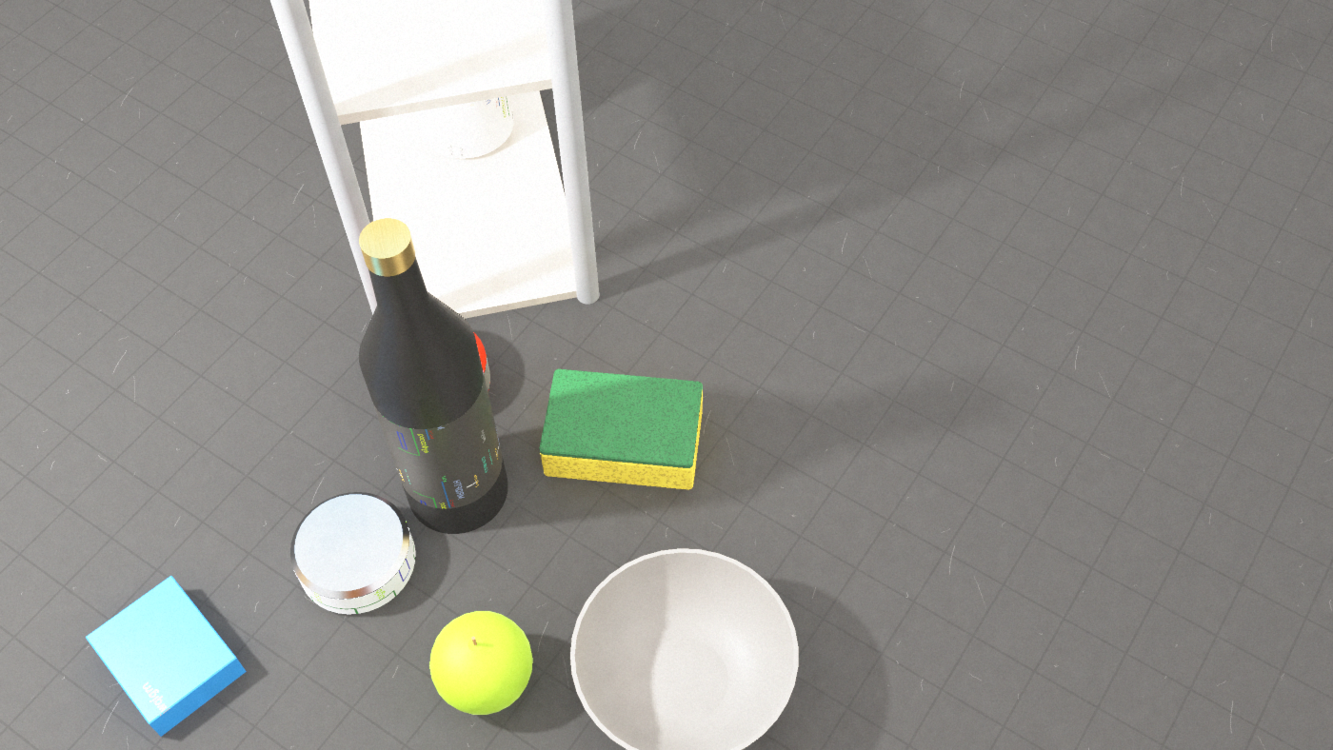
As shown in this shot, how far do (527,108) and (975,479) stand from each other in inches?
20.63

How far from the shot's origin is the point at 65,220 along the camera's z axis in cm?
121.5

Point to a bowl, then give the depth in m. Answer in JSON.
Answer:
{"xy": [684, 653], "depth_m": 0.983}

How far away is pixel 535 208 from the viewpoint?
3.944ft

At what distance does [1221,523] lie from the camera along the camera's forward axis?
40.80 inches

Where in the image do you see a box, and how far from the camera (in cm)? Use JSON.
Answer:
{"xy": [166, 656], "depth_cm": 96.4}

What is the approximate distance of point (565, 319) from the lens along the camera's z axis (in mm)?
1148

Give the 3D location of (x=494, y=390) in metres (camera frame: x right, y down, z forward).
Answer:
(-0.136, 0.012, 1.111)

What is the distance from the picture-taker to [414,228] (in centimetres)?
119.2

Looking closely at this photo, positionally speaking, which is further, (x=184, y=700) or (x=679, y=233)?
(x=679, y=233)

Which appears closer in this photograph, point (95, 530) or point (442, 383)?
point (442, 383)

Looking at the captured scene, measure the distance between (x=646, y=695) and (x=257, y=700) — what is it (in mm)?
270

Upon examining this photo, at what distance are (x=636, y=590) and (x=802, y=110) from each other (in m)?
0.51

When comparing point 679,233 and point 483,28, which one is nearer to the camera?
point 483,28

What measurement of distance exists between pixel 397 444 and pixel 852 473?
34.5 cm

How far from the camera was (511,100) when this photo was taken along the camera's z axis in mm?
1273

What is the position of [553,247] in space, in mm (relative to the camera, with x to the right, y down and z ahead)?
(-95, -107, 1178)

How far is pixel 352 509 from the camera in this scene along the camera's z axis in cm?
101.5

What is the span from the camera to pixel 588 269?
44.07 inches
